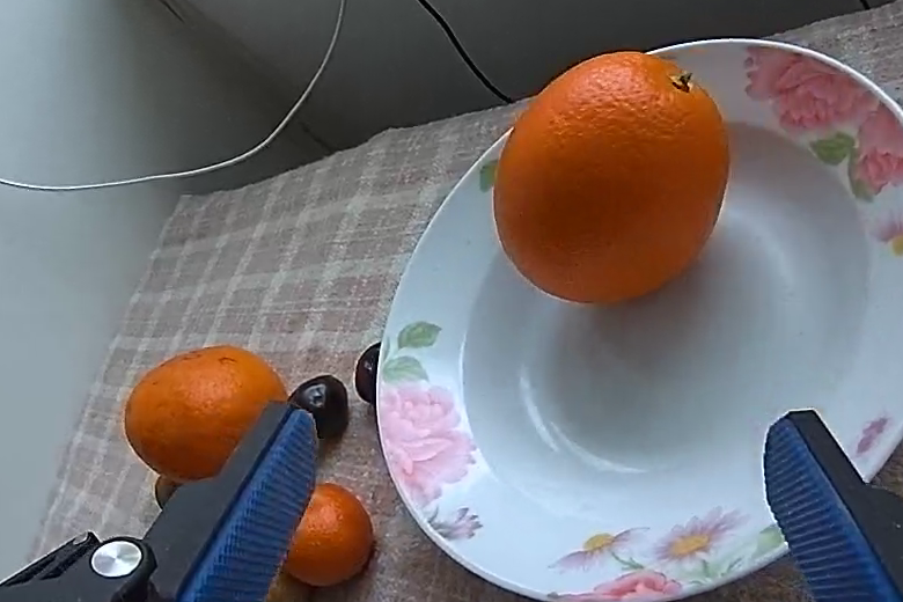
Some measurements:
Input: To put the small mandarin where the big orange @ (614, 177) is, should it go right or left in the photo?
Output: Right.
Input: Hey, quick question: would the big orange @ (614, 177) be narrow enough for the gripper if the fingers open to 3 centimetres?
Output: No.
Input: To get to the small mandarin, does the big orange @ (614, 177) need to travel up or down in the frame?
Output: Down.
